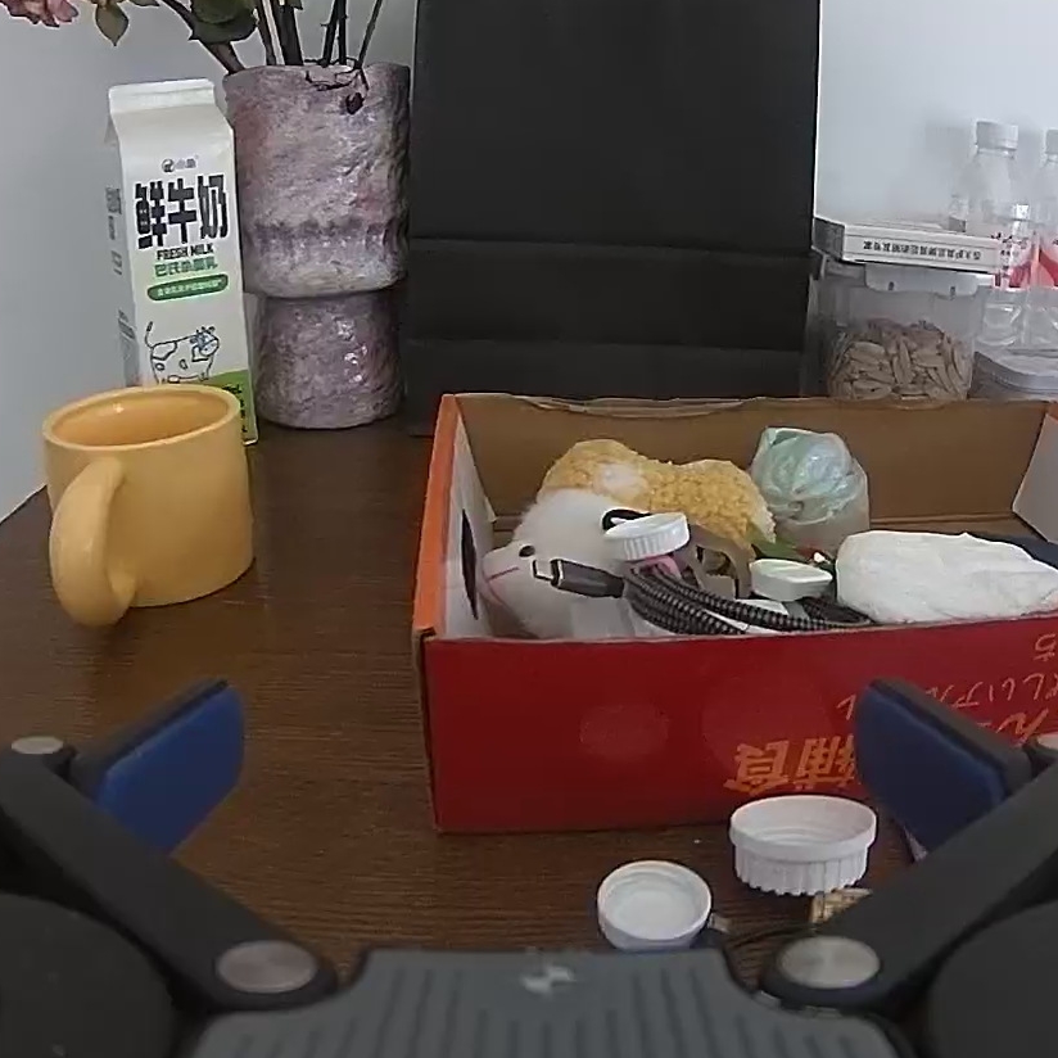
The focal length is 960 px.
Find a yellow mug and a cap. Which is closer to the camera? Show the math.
Yellow mug: pixel (145, 470), depth ~ 37.4 cm
Cap: pixel (652, 534), depth ~ 33.2 cm
Compare the depths: 33.2 < 37.4
Answer: cap
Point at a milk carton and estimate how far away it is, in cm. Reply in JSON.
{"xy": [173, 244], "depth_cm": 53.5}
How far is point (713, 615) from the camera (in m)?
0.29
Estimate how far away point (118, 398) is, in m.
0.44
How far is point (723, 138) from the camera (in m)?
0.56
